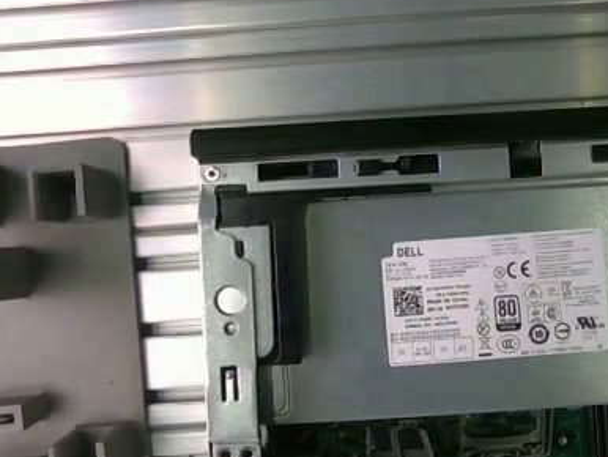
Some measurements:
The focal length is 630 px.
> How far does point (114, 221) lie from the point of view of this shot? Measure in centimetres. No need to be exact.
38 cm.
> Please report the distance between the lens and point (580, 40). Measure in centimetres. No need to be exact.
36 cm.
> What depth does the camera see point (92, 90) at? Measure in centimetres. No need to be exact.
38 cm.
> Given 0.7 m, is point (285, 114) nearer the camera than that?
Yes.
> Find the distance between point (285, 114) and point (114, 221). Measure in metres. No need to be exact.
0.12 m.
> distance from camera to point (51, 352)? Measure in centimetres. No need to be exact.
38 cm.
